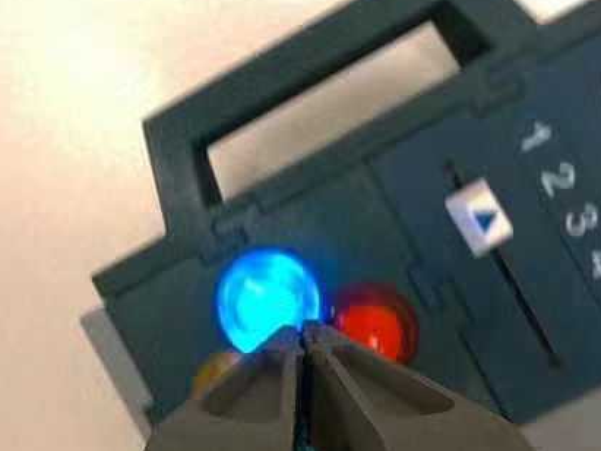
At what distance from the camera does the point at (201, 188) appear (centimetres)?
About 20.5 centimetres.
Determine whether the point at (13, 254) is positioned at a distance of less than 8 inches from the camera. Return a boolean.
False
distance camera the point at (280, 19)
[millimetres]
It's 290 millimetres away.
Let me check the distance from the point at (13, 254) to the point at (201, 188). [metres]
Roughly 0.144 metres in a straight line.
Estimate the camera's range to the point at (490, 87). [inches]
7.8 inches, roughly.
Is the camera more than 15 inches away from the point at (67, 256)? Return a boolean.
False
